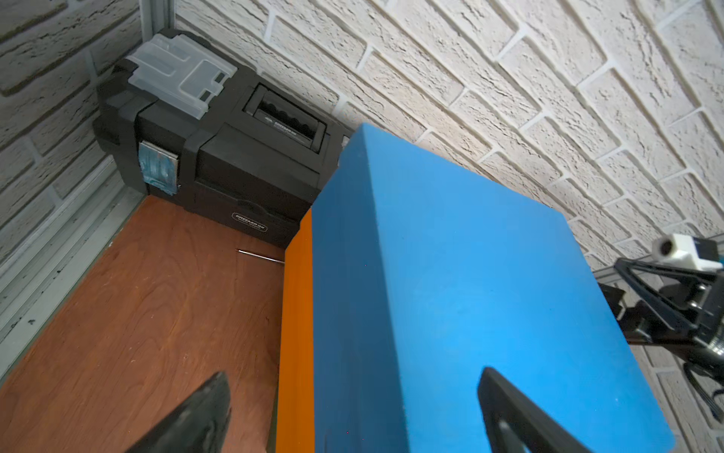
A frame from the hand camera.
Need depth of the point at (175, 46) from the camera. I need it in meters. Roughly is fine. 0.37 m.
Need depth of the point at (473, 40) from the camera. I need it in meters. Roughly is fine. 0.39 m.
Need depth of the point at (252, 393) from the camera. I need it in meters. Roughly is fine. 0.38 m.
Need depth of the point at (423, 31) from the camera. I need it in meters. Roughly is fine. 0.39 m.
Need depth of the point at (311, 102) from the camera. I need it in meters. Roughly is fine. 0.51 m.
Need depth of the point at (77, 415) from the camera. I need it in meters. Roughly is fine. 0.29 m.
